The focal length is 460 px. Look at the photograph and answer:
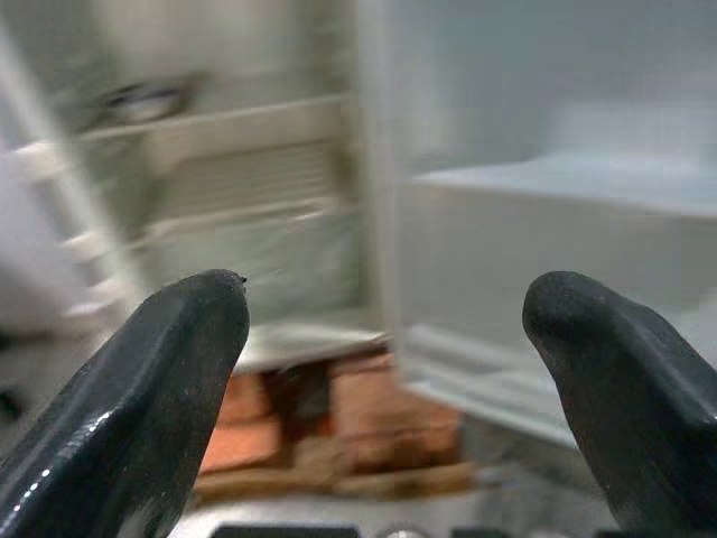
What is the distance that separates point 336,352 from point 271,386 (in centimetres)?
16.4

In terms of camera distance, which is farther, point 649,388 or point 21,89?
point 21,89

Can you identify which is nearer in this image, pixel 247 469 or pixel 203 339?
pixel 203 339

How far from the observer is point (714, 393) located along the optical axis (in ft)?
0.197

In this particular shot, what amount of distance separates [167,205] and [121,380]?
0.782 m

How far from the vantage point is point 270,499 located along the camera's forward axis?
84.8 cm

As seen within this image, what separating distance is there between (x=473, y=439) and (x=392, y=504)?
0.666ft

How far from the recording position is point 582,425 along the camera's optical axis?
0.278 ft

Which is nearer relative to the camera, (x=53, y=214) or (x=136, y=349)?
(x=136, y=349)

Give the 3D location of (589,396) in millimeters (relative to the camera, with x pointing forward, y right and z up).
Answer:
(82, 42, -23)

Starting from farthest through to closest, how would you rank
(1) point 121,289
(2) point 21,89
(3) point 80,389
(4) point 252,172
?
(4) point 252,172 > (1) point 121,289 > (2) point 21,89 > (3) point 80,389

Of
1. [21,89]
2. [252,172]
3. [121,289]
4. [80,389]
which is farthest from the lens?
[252,172]

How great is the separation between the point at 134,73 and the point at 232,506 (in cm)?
81.9

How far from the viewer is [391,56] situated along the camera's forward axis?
1.342 ft

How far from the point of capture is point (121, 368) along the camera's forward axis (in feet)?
0.204

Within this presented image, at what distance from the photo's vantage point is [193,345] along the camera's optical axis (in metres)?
0.072

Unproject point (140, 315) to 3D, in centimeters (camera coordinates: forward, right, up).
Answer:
(7.2, -3.5, -0.7)

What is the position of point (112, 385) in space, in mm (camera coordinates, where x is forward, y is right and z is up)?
(60, -33, -15)

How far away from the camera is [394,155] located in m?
0.465

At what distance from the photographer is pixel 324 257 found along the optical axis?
82.8 cm

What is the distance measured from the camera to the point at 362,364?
0.854 metres

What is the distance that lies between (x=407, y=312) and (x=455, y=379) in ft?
0.436
